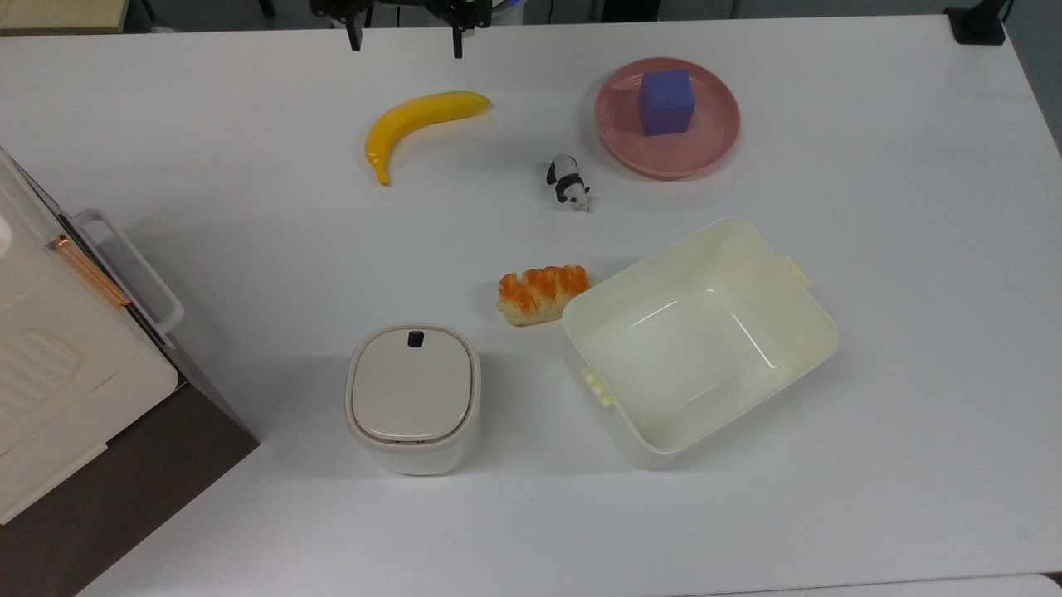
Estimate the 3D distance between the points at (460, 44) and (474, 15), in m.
0.046
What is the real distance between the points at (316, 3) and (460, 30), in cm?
12.0
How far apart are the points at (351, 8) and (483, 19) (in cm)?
11.0
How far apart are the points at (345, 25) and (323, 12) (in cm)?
2.3
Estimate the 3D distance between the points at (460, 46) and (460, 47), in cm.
0.2
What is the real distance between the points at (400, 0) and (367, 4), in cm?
2.7
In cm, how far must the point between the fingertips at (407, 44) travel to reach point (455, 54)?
4.7
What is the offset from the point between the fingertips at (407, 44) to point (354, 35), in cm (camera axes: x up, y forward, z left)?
0.0, -2.3, 4.3
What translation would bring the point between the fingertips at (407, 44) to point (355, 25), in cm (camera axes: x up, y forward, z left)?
0.9, -2.3, 4.2
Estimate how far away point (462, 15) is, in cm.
62.8
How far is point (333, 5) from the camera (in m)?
0.620
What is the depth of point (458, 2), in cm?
63.1
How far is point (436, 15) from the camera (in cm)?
61.2
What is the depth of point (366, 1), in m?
0.601
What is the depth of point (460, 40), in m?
0.655
